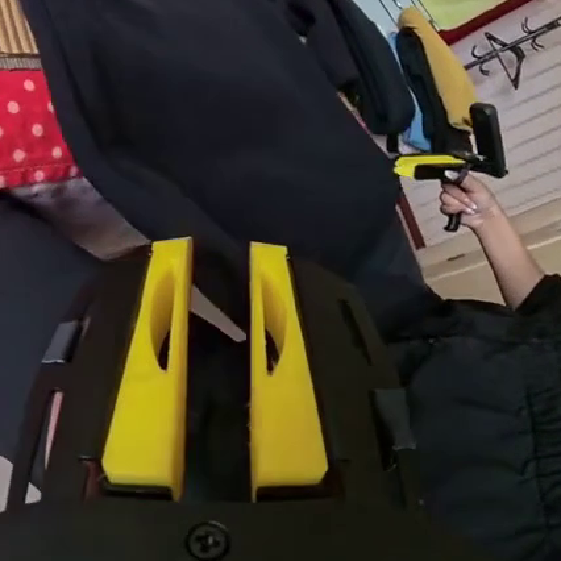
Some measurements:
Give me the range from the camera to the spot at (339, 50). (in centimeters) Roughly 71.2 centimeters from the viewpoint.
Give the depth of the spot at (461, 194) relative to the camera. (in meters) About 0.567 meters from the camera.
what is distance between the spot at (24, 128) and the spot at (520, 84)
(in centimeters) 315.0 centimeters
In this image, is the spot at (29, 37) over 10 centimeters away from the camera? yes
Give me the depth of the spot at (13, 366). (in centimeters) I'd estimate 17.7 centimeters.
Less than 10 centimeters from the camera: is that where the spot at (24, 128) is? no
